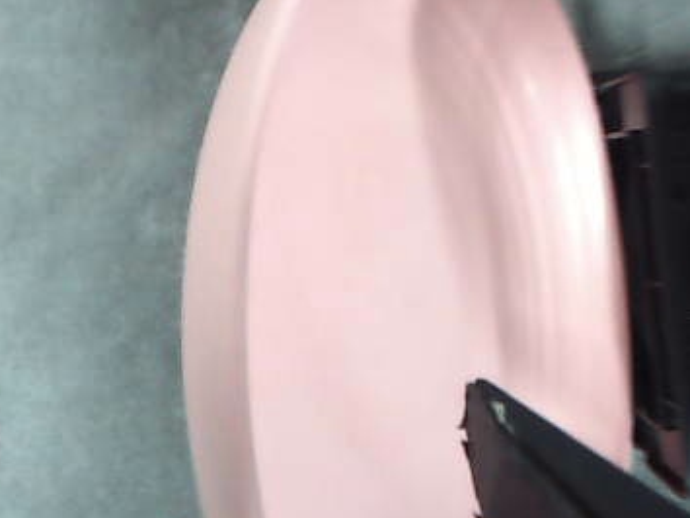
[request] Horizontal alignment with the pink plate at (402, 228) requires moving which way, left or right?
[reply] Right
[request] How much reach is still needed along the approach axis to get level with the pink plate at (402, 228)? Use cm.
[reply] 11.9 centimeters
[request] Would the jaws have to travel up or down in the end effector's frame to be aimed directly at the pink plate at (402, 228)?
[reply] Down
